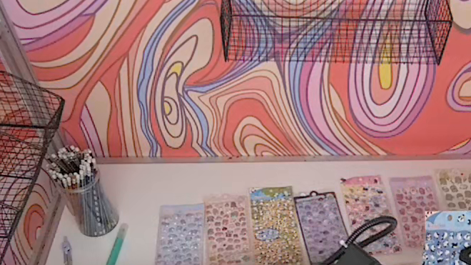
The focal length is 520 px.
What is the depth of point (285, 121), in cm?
119.1
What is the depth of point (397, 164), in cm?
120.1
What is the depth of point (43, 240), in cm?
113.8
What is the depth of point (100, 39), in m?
1.03
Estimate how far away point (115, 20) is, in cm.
99.8
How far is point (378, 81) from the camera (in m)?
1.12
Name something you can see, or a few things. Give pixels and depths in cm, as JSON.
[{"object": "mesh pen cup with pens", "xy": [75, 171], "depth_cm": 96.1}, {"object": "blue grey pen", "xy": [66, 248], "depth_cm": 105.4}]
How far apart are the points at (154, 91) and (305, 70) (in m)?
0.33
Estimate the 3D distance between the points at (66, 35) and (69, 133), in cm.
25.8
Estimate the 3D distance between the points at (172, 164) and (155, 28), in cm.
34.2
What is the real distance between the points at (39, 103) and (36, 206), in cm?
34.8
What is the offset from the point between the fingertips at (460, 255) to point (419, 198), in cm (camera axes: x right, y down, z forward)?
3.9, -8.9, 40.0
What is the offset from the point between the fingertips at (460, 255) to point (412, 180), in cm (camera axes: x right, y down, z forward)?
3.1, -13.2, 44.1
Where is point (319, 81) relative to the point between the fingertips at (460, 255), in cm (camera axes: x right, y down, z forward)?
-18.3, -34.0, 37.1
